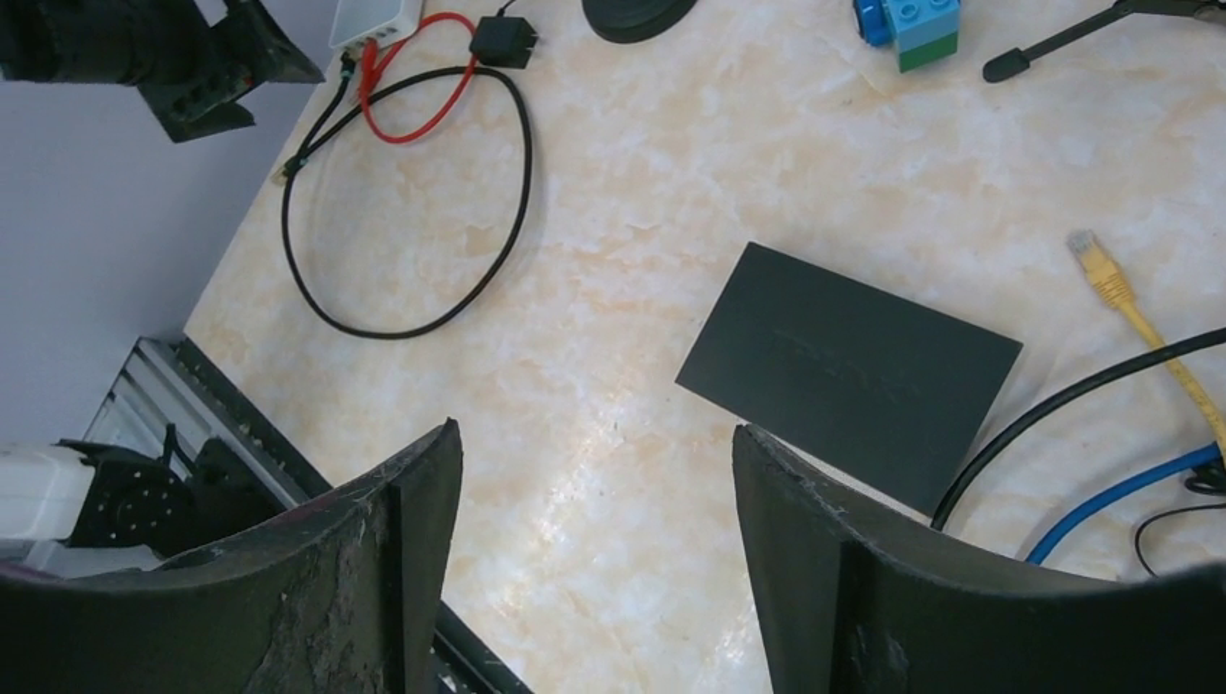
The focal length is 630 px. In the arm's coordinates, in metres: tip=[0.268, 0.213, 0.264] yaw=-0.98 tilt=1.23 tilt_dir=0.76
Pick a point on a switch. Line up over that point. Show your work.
Switch: at (852, 369)
Spot straight below the gripper: (785, 509)
Error right in the picture ≈ 0.047 m
Error up in the picture ≈ 0.071 m
Picture right, in the arm's axes = (cos(yaw), sin(yaw)) = (cos(-0.98), sin(-0.98)) = (0.557, -0.830)
Picture up, in the arm's axes = (-sin(yaw), cos(yaw)) = (0.830, 0.557)
Move = error right · picture right + error up · picture up = 0.047 · (0.557, -0.830) + 0.071 · (0.830, 0.557) = (0.085, 0.001) m
New position = tip + move = (0.268, 0.213) + (0.085, 0.001) = (0.353, 0.214) m
Distance to move = √(0.085² + 0.001²) = 0.085 m
Already lined up (within 0.02 m)? 0.085 ≥ 0.02, so no
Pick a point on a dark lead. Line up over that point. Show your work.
Dark lead: at (1041, 412)
Spot straight below the gripper: (785, 509)
Error right in the picture ≈ 0.131 m
Error up in the picture ≈ 0.040 m
Picture right, in the arm's axes = (cos(yaw), sin(yaw)) = (cos(-0.98), sin(-0.98)) = (0.557, -0.830)
Picture up, in the arm's axes = (-sin(yaw), cos(yaw)) = (0.830, 0.557)
Move = error right · picture right + error up · picture up = 0.131 · (0.557, -0.830) + 0.040 · (0.830, 0.557) = (0.106, -0.086) m
New position = tip + move = (0.268, 0.213) + (0.106, -0.086) = (0.374, 0.127) m
Distance to move = √(0.106² + (-0.086)²) = 0.136 m
Already lined up (within 0.02 m)? 0.136 ≥ 0.02, so no
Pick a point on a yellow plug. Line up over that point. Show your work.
Yellow plug: at (1095, 260)
Spot straight below the gripper: (785, 509)
Error right in the picture ≈ 0.170 m
Error up in the picture ≈ 0.116 m
Picture right, in the arm's axes = (cos(yaw), sin(yaw)) = (cos(-0.98), sin(-0.98)) = (0.557, -0.830)
Picture up, in the arm's axes = (-sin(yaw), cos(yaw)) = (0.830, 0.557)
Move = error right · picture right + error up · picture up = 0.170 · (0.557, -0.830) + 0.116 · (0.830, 0.557) = (0.191, -0.076) m
New position = tip + move = (0.268, 0.213) + (0.191, -0.076) = (0.459, 0.137) m
Distance to move = √(0.191² + (-0.076)²) = 0.206 m
Already lined up (within 0.02 m)? 0.206 ≥ 0.02, so no
